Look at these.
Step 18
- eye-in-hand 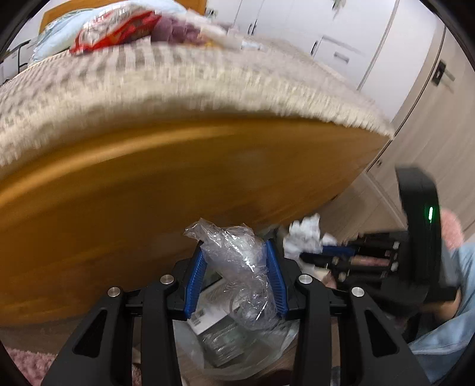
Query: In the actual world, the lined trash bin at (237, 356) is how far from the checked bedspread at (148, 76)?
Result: 386 millimeters
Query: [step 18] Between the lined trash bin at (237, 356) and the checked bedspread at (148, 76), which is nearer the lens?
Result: the checked bedspread
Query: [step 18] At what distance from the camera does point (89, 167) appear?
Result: 72 millimeters
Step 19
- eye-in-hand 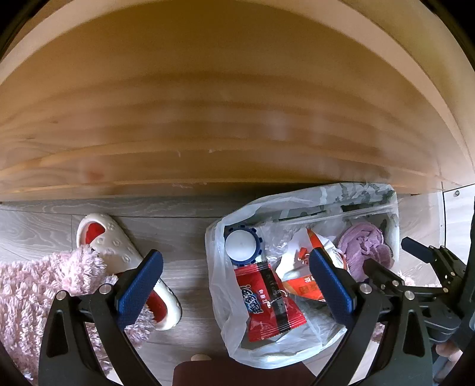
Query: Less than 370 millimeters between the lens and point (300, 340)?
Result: yes
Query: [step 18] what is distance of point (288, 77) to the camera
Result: 146 millimeters
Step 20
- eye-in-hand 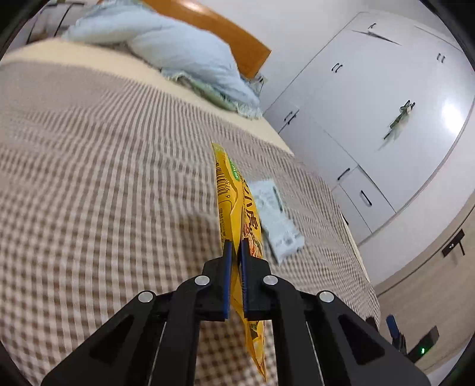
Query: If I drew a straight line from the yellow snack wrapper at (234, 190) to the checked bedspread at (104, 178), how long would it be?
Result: 160 millimeters
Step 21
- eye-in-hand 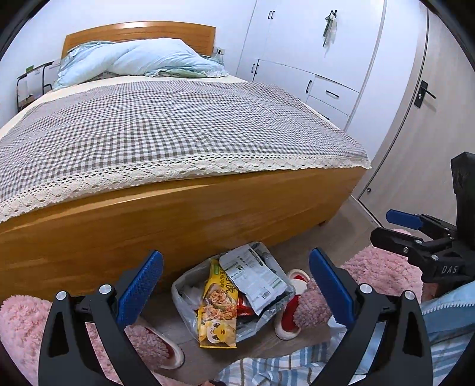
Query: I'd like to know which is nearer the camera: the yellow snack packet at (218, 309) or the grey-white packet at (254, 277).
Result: the yellow snack packet
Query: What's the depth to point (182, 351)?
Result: 374 millimeters
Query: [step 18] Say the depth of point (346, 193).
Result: 834 millimeters
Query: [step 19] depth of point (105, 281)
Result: 172 millimeters
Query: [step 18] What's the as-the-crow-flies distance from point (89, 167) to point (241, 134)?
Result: 97 millimeters
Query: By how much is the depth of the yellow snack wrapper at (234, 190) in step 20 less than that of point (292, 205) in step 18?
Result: 191 millimeters
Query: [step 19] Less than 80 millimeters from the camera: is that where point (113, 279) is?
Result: no
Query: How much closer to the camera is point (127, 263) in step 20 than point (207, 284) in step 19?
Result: 186 millimeters
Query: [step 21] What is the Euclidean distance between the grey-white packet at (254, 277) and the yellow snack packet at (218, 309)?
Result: 120 millimeters
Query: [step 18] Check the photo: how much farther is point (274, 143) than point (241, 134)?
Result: 26 millimeters
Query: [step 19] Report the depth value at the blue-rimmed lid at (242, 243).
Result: 231 millimeters
